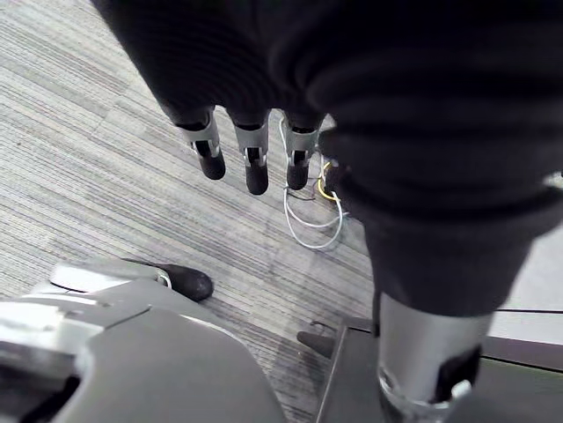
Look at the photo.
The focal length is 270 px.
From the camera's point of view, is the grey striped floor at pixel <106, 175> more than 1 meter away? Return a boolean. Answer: False
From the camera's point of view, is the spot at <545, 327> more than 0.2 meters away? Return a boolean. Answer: True
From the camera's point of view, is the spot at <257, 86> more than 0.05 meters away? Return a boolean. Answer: True
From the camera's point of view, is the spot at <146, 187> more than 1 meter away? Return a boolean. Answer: False
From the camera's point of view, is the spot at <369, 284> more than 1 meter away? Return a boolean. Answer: False
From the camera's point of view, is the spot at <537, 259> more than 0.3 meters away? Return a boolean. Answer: True
